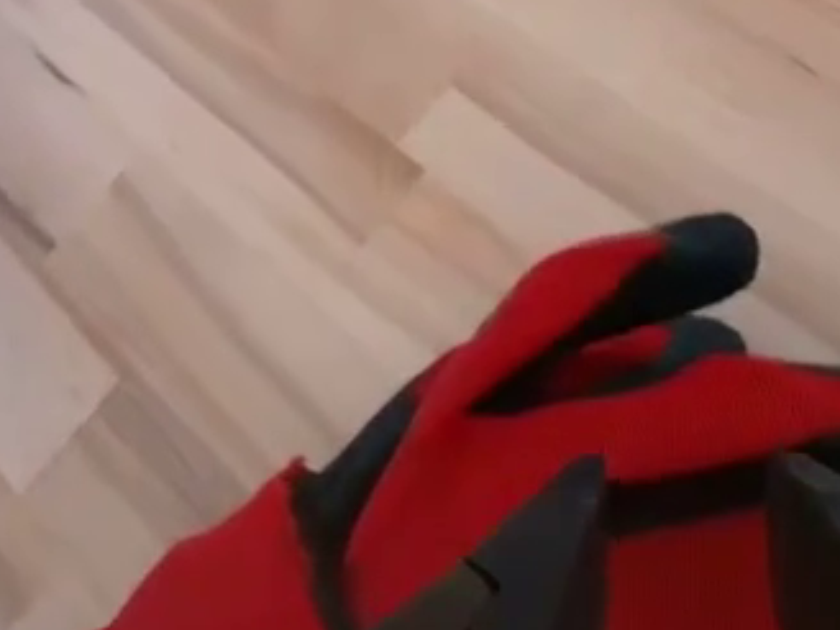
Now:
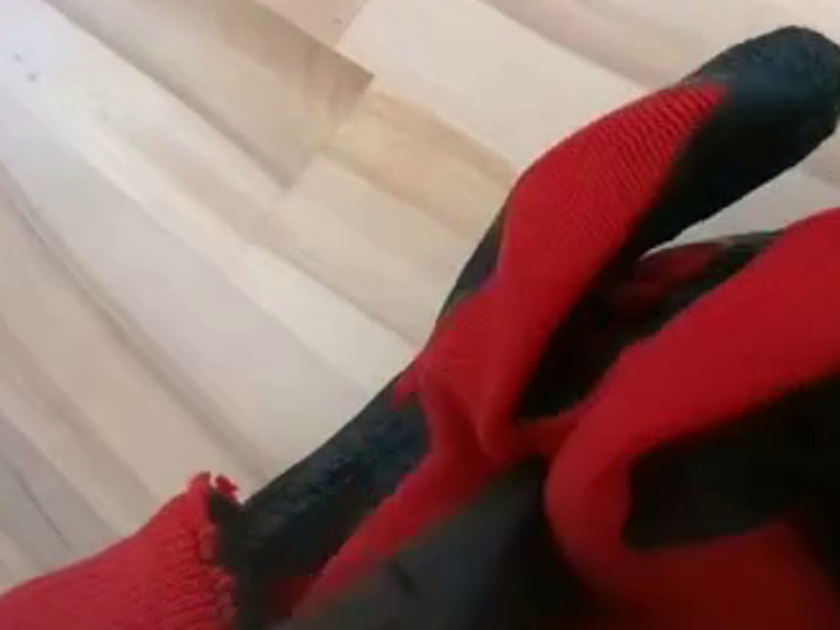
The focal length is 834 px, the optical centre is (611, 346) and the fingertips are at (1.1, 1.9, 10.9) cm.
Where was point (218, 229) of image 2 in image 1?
[309, 269]
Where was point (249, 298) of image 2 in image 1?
[329, 318]
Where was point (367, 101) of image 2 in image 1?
[419, 187]
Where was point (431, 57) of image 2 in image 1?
[465, 159]
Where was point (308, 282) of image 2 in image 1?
[372, 312]
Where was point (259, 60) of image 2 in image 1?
[343, 149]
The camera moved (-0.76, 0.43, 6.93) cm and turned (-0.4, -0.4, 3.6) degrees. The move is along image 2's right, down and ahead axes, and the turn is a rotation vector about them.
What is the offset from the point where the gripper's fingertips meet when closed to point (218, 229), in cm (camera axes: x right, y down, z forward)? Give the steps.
Match in image 1: (309, 269)
Lens distortion: small
Corrected for the turn = (309, 269) rotated by (0.4, 0.4, -3.6) degrees = (311, 282)
Shift in x = 311 − 218 = 93 px
Pixels from centre = 311 − 611 = -300 px
Depth = (focal length × move right − pixels from centre × move ahead) ÷ shift = (834 × (-0.76) − (-300) × 6.93) ÷ 93 = (-633.84 − (-2079)) ÷ 93 = 1445.16 ÷ 93 = 15.5 cm
Right of the camera = (x − centre x) × depth ÷ focal length = (218 − 611) × 15.5 ÷ 834 = -7.3 cm
Down from the camera = (y − centre y) × depth ÷ focal length = (229 − 346) × 15.5 ÷ 834 = -2.2 cm
From the fingertips = (right, down, depth) − fingertips = (-7.3, -2.2, 15.5) − (1.1, 1.9, 10.9) = (-8.4, -4.1, 4.6) cm
Is that point where the fingertips would close? no
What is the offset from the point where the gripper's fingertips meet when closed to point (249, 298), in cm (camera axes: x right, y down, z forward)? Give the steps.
Match in image 1: (329, 318)
Lens distortion: small
Corrected for the turn = (329, 318) rotated by (0.4, 0.4, -3.6) degrees = (334, 330)
Shift in x = 334 − 249 = 85 px
Pixels from centre = 334 − 611 = -277 px
Depth = (focal length × move right − pixels from centre × move ahead) ÷ shift = (834 × (-0.76) − (-277) × 6.93) ÷ 85 = (-633.84 − (-1919.61)) ÷ 85 = 1285.77 ÷ 85 = 15.1 cm
Right of the camera = (x − centre x) × depth ÷ focal length = (249 − 611) × 15.1 ÷ 834 = -6.6 cm
Down from the camera = (y − centre y) × depth ÷ focal length = (298 − 346) × 15.1 ÷ 834 = -0.9 cm
From the fingertips = (right, down, depth) − fingertips = (-6.6, -0.9, 15.1) − (1.1, 1.9, 10.9) = (-7.7, -2.8, 4.2) cm
Is that point where the fingertips would close? no
